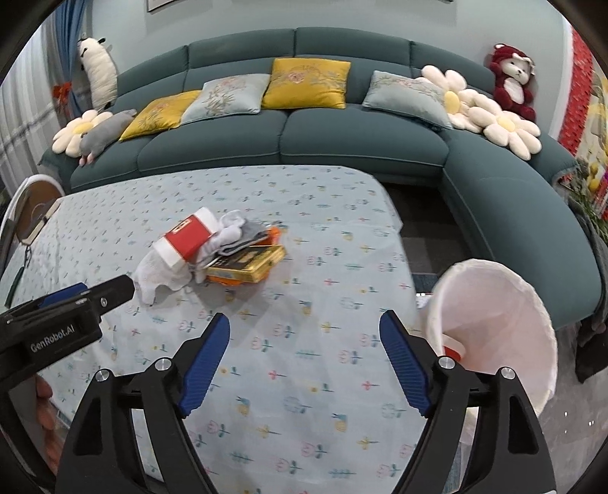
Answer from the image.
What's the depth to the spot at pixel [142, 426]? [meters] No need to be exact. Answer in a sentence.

The camera is separated from the spot at pixel [142, 426] by 0.16 meters.

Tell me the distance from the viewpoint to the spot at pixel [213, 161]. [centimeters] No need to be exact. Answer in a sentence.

The spot at pixel [213, 161] lies at roughly 85 centimeters from the camera.

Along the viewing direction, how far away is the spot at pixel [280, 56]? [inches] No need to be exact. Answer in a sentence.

The spot at pixel [280, 56] sits 40 inches from the camera.

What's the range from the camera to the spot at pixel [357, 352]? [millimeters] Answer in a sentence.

The spot at pixel [357, 352] is at a depth of 235 millimeters.

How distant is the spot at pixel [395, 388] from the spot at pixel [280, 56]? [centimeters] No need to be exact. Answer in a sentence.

Measured point to point, the spot at pixel [280, 56] and the spot at pixel [395, 388] are 157 centimeters apart.

